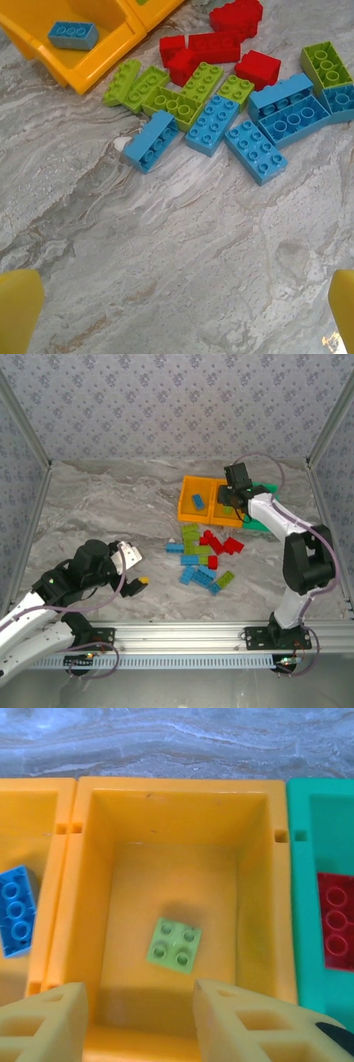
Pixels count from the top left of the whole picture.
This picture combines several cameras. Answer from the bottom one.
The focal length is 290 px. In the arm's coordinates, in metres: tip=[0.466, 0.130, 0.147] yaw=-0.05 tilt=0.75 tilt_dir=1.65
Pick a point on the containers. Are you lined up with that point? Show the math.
Containers: pixel (70, 855)
Going straight down, the gripper lands at: (159, 982)
Error right in the image ~ -0.044 m
Error up in the image ~ 0.071 m
Image right, in the arm's axes = (cos(yaw), sin(yaw)) = (cos(-0.05), sin(-0.05)) = (0.999, -0.050)
Image up, in the arm's axes = (-sin(yaw), cos(yaw)) = (0.050, 0.999)
Move = error right * image right + error up * image up = -0.044 * (0.999, -0.050) + 0.071 * (0.050, 0.999) = (-0.040, 0.073) m
New position = tip + move = (0.466, 0.130) + (-0.040, 0.073) = (0.426, 0.203) m
Distance to move = sqrt((-0.040)**2 + 0.073**2) = 0.083 m
Lined up (within 0.02 m)? 0.083 >= 0.02, so no
